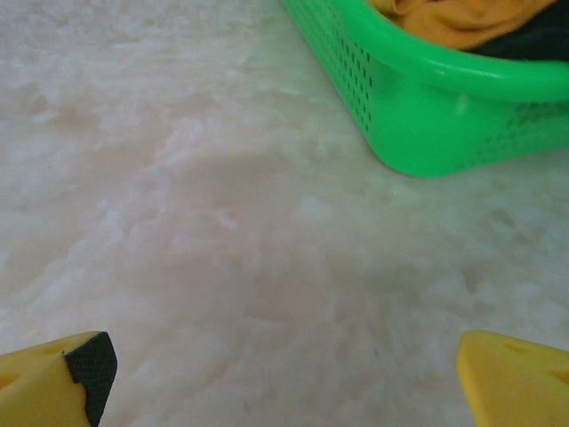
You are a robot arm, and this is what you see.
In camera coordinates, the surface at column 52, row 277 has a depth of 7.0 in.
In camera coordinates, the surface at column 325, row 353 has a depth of 6.2 in.
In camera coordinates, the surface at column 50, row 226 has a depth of 7.7 in.
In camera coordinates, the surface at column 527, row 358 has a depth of 2.9 in.
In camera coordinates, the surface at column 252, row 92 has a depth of 10.3 in.
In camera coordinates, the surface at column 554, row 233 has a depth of 7.6 in.
